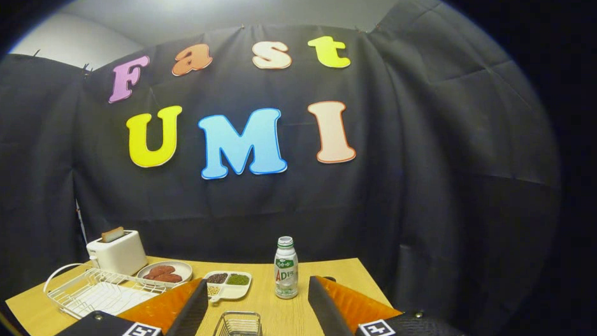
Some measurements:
Between the point at x=369, y=71 and the point at x=423, y=178, the one more in the foreground is the point at x=423, y=178.
Between the point at x=225, y=326 and the point at x=397, y=229, the distance is 78.5 cm.
Relative to the camera, the point at x=173, y=169 sits at a depth of 75.7 cm.
The point at x=397, y=229 lies at roughly 80.1 cm from the camera.
Straight-line distance, the point at x=271, y=166 to the point at x=173, y=169: 41.1 cm.
Along the camera's viewing axis, the point at x=271, y=166 is 81.2 cm out.
From where the picture was taken, the point at x=306, y=171 is about 82.6 cm away.
Along the camera's viewing axis, the point at x=225, y=326 is 25.0 cm out.
